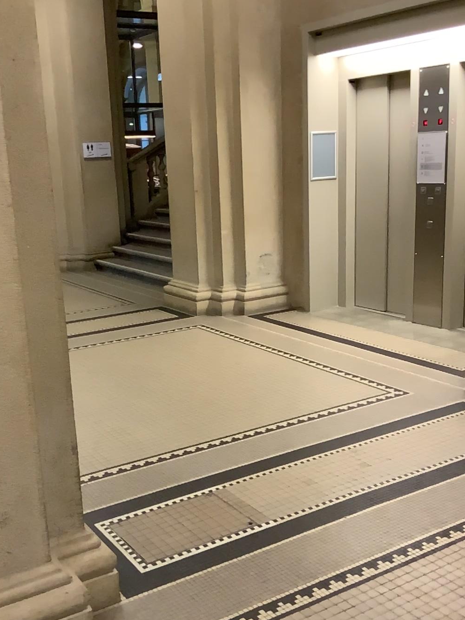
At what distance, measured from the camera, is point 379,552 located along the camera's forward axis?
2.96 m

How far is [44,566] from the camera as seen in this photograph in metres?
2.44

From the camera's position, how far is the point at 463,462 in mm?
3744

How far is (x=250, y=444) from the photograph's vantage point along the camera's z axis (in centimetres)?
412

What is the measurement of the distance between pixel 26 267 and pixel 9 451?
1.92 feet

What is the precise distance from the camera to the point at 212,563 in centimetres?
293

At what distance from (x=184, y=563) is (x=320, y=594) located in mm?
562

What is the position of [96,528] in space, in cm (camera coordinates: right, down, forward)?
(-59, 96, 322)

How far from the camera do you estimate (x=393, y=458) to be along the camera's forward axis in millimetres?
3841

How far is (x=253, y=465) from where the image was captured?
3839mm

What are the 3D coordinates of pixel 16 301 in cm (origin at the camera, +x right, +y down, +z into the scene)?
(-66, -3, 225)

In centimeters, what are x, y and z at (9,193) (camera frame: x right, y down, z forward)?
(-68, -35, 225)

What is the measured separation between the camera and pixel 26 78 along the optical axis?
7.67 feet

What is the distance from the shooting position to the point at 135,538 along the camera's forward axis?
313cm
